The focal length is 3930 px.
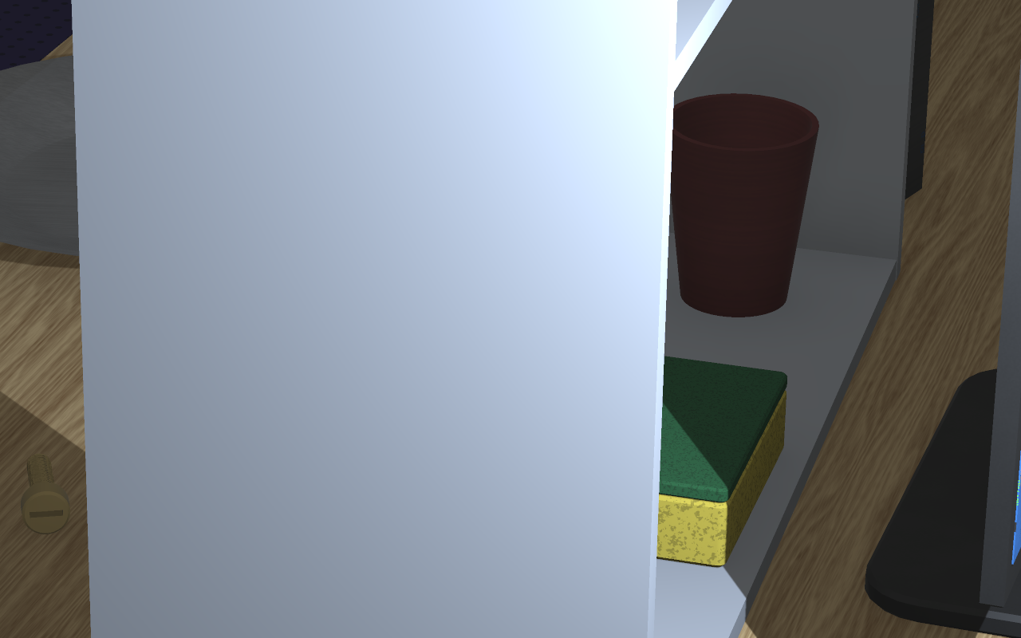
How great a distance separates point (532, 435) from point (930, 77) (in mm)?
785

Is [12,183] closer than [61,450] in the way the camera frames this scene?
No

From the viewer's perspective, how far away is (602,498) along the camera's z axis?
128.2 cm

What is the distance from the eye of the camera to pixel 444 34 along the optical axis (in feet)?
4.04

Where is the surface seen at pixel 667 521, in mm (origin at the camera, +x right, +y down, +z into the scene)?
(60, 78, 1505)

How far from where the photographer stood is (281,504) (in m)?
1.31

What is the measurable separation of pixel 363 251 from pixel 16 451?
0.39 meters

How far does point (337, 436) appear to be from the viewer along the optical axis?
129.8 centimetres

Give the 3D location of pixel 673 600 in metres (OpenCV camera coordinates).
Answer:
(0.062, 0.106, 1.485)

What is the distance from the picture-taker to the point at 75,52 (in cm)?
126.6

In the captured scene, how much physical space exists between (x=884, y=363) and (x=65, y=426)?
1.164 ft

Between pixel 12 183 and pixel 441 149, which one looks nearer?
pixel 441 149

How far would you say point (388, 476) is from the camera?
51.16 inches

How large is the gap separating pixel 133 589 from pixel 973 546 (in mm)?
360

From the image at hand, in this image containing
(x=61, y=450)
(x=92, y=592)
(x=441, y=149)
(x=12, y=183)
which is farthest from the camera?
(x=12, y=183)

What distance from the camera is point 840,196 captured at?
5.825 ft

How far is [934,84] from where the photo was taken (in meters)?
2.01
